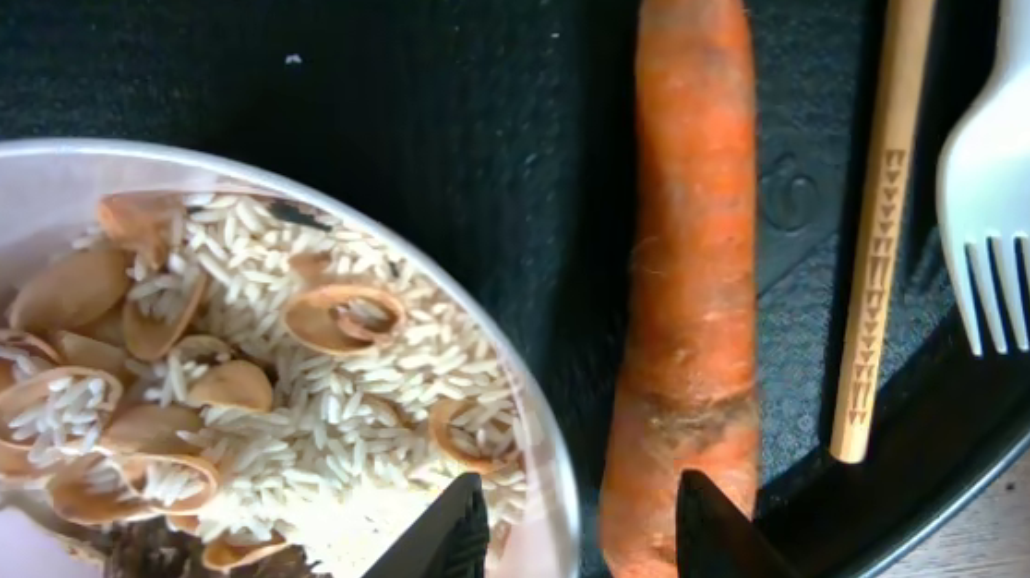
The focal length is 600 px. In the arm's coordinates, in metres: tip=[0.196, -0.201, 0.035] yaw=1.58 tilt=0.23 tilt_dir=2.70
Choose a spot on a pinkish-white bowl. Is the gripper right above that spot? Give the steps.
Pinkish-white bowl: at (549, 510)
Where the gripper would land: (577, 483)
Offset right in the image: about -0.005 m
Offset up in the image: about -0.006 m
Image right, in the arm's axes = (cos(yaw), sin(yaw)) = (cos(1.58), sin(1.58)) = (-0.009, 1.000)
Image up, in the arm's axes = (-sin(yaw), cos(yaw)) = (-1.000, -0.009)
Move = offset right * image right + offset up * image up = -0.005 * (-0.009, 1.000) + (-0.006) * (-1.000, -0.009) = (0.006, -0.005) m
Target = tip + move = (0.196, -0.201) + (0.006, -0.005) = (0.202, -0.206) m
Length of the move = sqrt(0.006^2 + (-0.005)^2) = 0.008 m
Lined up (within 0.02 m)? 0.008 < 0.02, so yes
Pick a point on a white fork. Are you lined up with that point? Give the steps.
White fork: at (1005, 163)
Where the gripper would land: (577, 483)
Offset right in the image: about 0.090 m
Offset up in the image: about 0.052 m
Image right, in the arm's axes = (cos(yaw), sin(yaw)) = (cos(1.58), sin(1.58)) = (-0.009, 1.000)
Image up, in the arm's axes = (-sin(yaw), cos(yaw)) = (-1.000, -0.009)
Move = offset right * image right + offset up * image up = 0.090 * (-0.009, 1.000) + 0.052 * (-1.000, -0.009) = (-0.053, 0.090) m
Target = tip + move = (0.196, -0.201) + (-0.053, 0.090) = (0.143, -0.111) m
Length of the move = sqrt((-0.053)^2 + 0.090^2) = 0.104 m
Lined up (within 0.02 m)? 0.104 >= 0.02, so no
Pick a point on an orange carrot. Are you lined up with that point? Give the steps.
Orange carrot: at (687, 272)
Where the gripper would land: (577, 483)
Offset right in the image: about 0.020 m
Offset up in the image: about 0.033 m
Image right, in the arm's axes = (cos(yaw), sin(yaw)) = (cos(1.58), sin(1.58)) = (-0.009, 1.000)
Image up, in the arm's axes = (-sin(yaw), cos(yaw)) = (-1.000, -0.009)
Move = offset right * image right + offset up * image up = 0.020 * (-0.009, 1.000) + 0.033 * (-1.000, -0.009) = (-0.033, 0.020) m
Target = tip + move = (0.196, -0.201) + (-0.033, 0.020) = (0.163, -0.181) m
Length of the move = sqrt((-0.033)^2 + 0.020^2) = 0.039 m
Lined up (within 0.02 m)? 0.039 >= 0.02, so no
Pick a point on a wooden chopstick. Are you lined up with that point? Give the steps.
Wooden chopstick: at (885, 216)
Where the gripper would land: (577, 483)
Offset right in the image: about 0.066 m
Offset up in the image: about 0.041 m
Image right, in the arm's axes = (cos(yaw), sin(yaw)) = (cos(1.58), sin(1.58)) = (-0.009, 1.000)
Image up, in the arm's axes = (-sin(yaw), cos(yaw)) = (-1.000, -0.009)
Move = offset right * image right + offset up * image up = 0.066 * (-0.009, 1.000) + 0.041 * (-1.000, -0.009) = (-0.042, 0.066) m
Target = tip + move = (0.196, -0.201) + (-0.042, 0.066) = (0.154, -0.135) m
Length of the move = sqrt((-0.042)^2 + 0.066^2) = 0.078 m
Lined up (within 0.02 m)? 0.078 >= 0.02, so no
